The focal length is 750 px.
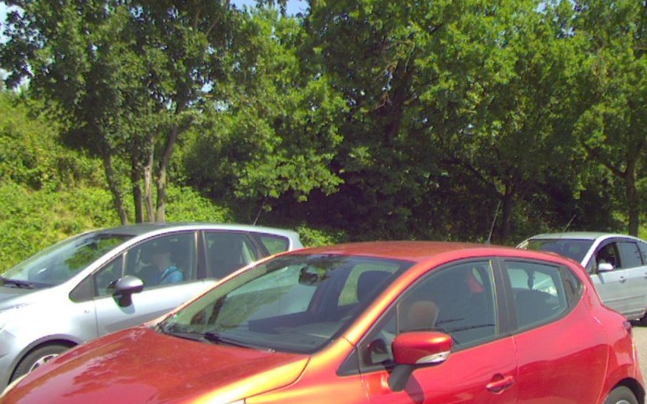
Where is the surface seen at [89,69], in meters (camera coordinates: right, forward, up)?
(-3.62, 11.57, 1.97)

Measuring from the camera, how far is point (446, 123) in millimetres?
28136

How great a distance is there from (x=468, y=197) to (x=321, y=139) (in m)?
14.7

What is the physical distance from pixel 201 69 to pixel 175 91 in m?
0.79

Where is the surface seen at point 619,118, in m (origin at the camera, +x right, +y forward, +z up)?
(8.81, 23.19, 2.41)

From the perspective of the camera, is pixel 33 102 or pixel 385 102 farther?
pixel 385 102

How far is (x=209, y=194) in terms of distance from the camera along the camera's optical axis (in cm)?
2797

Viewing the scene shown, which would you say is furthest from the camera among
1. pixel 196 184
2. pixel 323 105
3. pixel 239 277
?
pixel 196 184

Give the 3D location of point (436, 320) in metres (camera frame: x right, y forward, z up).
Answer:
(0.61, 4.13, -0.63)

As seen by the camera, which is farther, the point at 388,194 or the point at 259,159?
the point at 388,194

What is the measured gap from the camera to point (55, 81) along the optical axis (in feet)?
37.3

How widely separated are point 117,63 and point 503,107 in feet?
63.9

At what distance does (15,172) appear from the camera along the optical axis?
22.0m

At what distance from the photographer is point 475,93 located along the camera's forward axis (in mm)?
26132

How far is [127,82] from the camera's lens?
1204cm

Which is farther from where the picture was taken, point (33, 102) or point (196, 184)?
point (196, 184)

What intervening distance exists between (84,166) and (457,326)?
20763mm

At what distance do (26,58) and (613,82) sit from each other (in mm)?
17792

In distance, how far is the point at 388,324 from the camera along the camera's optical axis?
4.56 m

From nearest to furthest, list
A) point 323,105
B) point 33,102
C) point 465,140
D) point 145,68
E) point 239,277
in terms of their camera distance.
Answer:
point 239,277, point 33,102, point 145,68, point 323,105, point 465,140

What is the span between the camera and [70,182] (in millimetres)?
23574

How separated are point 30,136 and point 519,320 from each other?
20692 mm

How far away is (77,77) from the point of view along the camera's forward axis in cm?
1117
